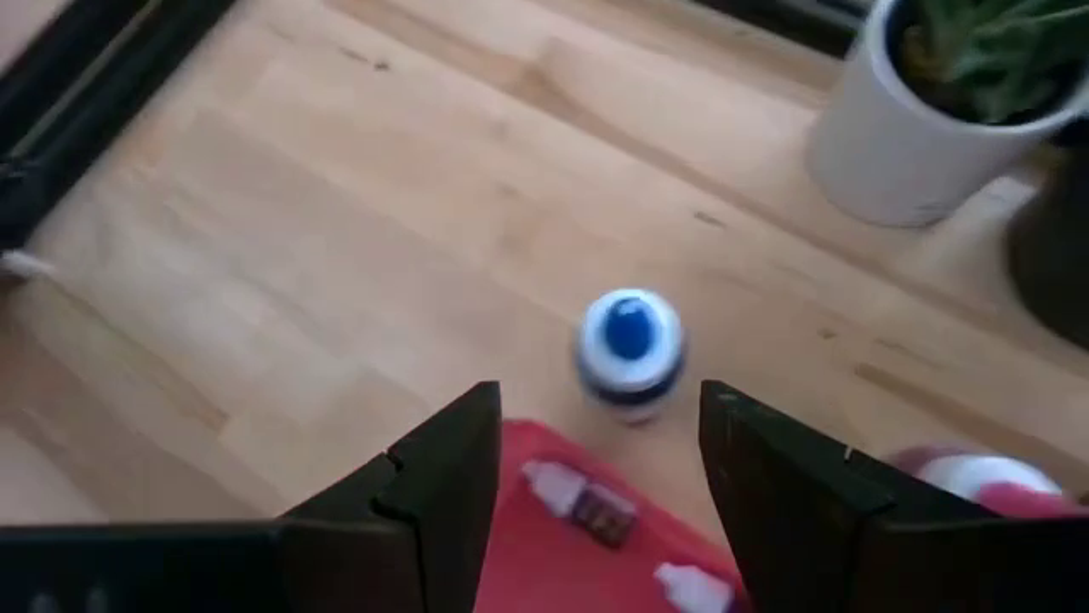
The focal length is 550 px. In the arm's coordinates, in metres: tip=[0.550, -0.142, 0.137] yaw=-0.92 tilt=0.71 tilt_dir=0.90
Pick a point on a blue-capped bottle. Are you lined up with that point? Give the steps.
Blue-capped bottle: at (630, 351)
Going straight down, the gripper lands at: (645, 450)
Gap right in the picture ≈ 0.002 m
Gap up in the picture ≈ 0.019 m
Picture right, in the arm's axes = (cos(yaw), sin(yaw)) = (cos(-0.92), sin(-0.92)) = (0.606, -0.796)
Picture up, in the arm's axes = (-sin(yaw), cos(yaw)) = (0.796, 0.606)
Move = gap right · picture right + gap up · picture up = 0.002 · (0.606, -0.796) + 0.019 · (0.796, 0.606) = (0.016, 0.010) m
New position = tip + move = (0.550, -0.142) + (0.016, 0.010) = (0.566, -0.132) m
Distance to move = √(0.016² + 0.010²) = 0.019 m
Lined up (within 0.02 m)? 0.019 < 0.02, so yes
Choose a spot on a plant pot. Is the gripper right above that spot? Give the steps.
Plant pot: at (902, 160)
Going straight down, the gripper lands at: (645, 450)
Gap right in the picture ≈ 0.101 m
Gap up in the picture ≈ 0.100 m
Picture right, in the arm's axes = (cos(yaw), sin(yaw)) = (cos(-0.92), sin(-0.92)) = (0.606, -0.796)
Picture up, in the arm's axes = (-sin(yaw), cos(yaw)) = (0.796, 0.606)
Move = gap right · picture right + gap up · picture up = 0.101 · (0.606, -0.796) + 0.100 · (0.796, 0.606) = (0.141, -0.020) m
New position = tip + move = (0.550, -0.142) + (0.141, -0.020) = (0.691, -0.162) m
Distance to move = √(0.141² + (-0.020)²) = 0.142 m
Lined up (within 0.02 m)? 0.142 ≥ 0.02, so no
